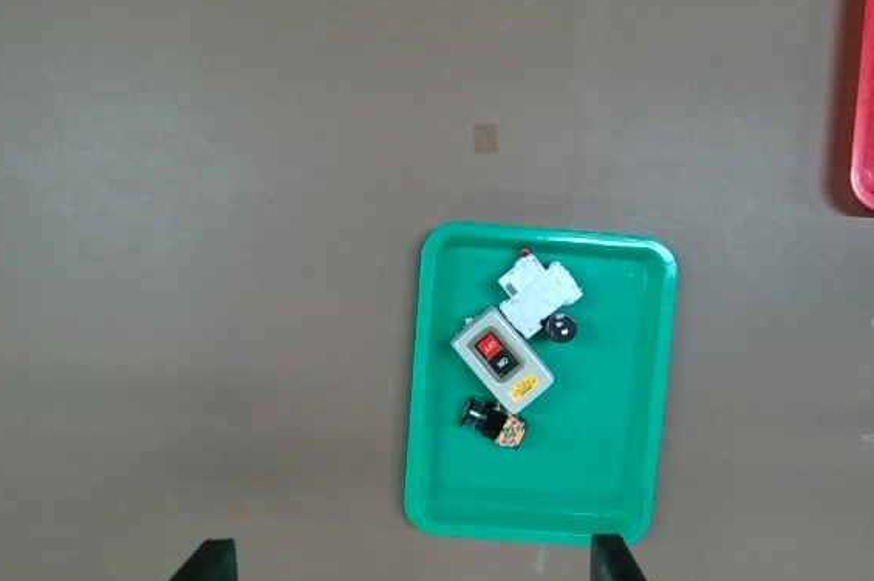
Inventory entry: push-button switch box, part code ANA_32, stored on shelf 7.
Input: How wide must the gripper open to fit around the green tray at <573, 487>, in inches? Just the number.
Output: 10
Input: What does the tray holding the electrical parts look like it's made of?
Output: Green plastic
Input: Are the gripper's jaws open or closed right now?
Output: The gripper is open, with its two jaws spread well apart.
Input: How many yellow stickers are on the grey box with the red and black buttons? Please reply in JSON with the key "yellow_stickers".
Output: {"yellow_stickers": 1}
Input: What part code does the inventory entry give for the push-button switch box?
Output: ANA_32
